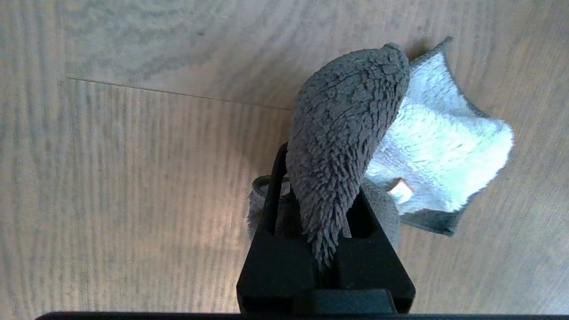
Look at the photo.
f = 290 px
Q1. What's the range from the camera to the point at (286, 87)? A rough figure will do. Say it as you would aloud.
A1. one hundred seventy-three millimetres

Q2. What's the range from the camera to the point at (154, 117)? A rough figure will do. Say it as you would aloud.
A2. one hundred sixty-four millimetres

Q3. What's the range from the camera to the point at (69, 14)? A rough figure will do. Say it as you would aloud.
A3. one hundred forty-one millimetres

